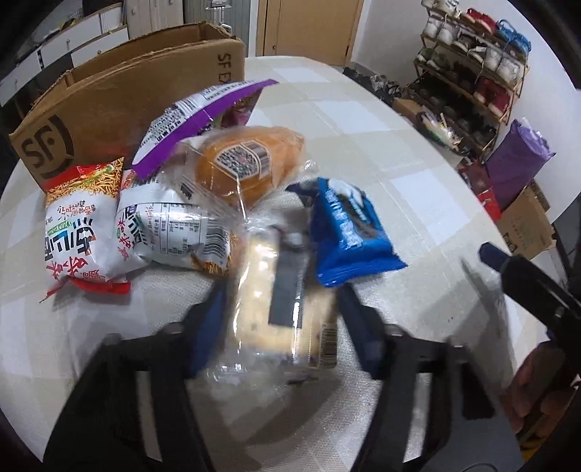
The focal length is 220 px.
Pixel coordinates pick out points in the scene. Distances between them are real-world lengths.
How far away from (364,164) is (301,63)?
1.087ft

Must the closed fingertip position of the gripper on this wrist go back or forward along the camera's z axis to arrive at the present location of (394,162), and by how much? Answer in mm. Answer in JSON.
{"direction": "forward", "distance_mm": 93}

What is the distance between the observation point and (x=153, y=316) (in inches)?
4.63

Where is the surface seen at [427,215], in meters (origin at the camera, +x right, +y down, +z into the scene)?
(0.142, -0.012, 0.187)

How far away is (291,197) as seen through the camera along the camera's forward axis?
0.588 feet

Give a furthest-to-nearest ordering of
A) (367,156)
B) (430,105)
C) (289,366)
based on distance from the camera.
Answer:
(430,105) > (367,156) > (289,366)

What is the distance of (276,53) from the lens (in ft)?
4.782

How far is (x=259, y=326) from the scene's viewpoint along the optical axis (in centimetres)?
10.0

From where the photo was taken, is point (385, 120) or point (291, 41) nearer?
point (385, 120)

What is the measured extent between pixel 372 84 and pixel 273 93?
56.87 inches

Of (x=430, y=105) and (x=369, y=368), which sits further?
(x=430, y=105)

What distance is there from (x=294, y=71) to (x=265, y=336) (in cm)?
42.6

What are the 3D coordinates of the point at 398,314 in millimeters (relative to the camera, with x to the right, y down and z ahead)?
(81, 62, 134)

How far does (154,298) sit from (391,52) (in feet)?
7.092

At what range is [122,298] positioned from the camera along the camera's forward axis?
11.9cm

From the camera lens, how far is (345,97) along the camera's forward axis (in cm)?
30.1

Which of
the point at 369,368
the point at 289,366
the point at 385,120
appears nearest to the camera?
the point at 369,368

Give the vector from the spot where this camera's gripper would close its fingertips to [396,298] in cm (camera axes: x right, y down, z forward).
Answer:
(8.1, 1.6, 1.0)

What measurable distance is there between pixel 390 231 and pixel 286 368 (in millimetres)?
134

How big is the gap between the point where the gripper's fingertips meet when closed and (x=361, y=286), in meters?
0.055

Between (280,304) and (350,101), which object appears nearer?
(280,304)

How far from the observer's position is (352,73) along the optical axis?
135.4 centimetres

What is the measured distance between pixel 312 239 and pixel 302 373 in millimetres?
77

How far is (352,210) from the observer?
0.134 metres

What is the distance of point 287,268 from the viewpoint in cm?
11.7

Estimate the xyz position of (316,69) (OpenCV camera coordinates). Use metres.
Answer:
(0.065, -0.319, 0.365)

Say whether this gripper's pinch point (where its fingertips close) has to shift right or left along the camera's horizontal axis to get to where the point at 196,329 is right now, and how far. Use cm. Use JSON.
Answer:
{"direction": "left", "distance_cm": 3.3}
